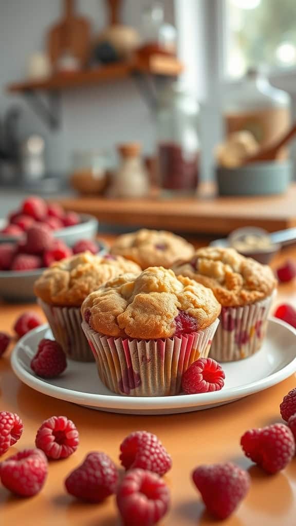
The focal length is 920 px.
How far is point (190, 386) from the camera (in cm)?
47.1
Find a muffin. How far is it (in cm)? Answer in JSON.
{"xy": [148, 330], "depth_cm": 47.5}
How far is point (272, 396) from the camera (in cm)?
48.4
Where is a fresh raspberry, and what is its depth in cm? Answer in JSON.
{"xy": [222, 487], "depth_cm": 40.9}
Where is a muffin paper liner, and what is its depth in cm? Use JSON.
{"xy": [147, 360], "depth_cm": 48.2}
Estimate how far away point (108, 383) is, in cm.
49.2
